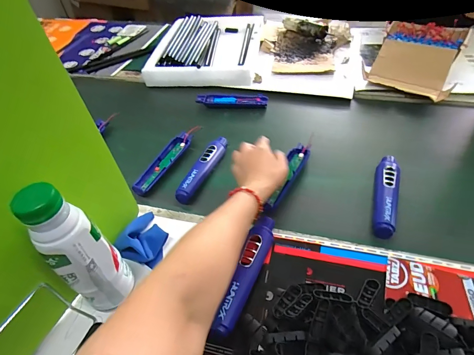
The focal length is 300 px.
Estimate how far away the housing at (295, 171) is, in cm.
54.1
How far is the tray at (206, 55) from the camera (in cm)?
89.9
